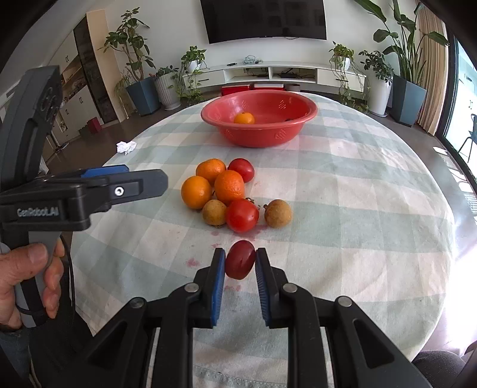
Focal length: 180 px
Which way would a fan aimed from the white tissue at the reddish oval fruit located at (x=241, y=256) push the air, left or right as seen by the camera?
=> Right
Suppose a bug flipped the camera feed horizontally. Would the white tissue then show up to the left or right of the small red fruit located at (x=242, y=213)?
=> Right
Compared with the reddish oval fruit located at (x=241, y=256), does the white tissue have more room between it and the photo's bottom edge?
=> Yes
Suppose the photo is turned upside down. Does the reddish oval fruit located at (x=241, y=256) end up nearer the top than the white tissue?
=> Yes
